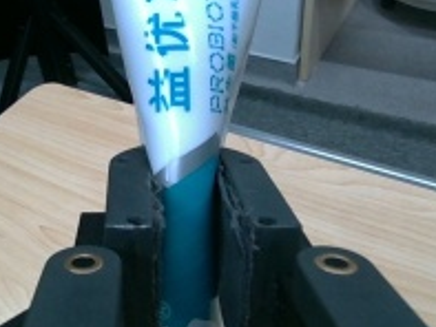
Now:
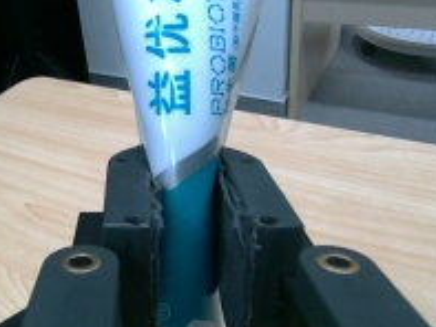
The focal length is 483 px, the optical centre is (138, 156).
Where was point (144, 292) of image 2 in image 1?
on the gripper
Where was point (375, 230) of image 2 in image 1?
hidden
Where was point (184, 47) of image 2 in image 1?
moved
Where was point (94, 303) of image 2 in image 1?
on the gripper
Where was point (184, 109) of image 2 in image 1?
moved
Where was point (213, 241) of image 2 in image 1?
on the gripper
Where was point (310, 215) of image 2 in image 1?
hidden
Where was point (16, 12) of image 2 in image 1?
out of view
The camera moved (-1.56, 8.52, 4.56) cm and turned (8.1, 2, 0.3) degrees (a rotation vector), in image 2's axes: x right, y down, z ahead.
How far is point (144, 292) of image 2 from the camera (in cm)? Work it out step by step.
Same point in image 1: it moves with the camera, so can't triangulate
Depth by eye ≈ 7.9 cm
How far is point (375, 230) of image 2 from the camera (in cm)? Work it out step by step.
Same point in image 1: hidden, so can't triangulate
Depth by eye ≈ 29.8 cm
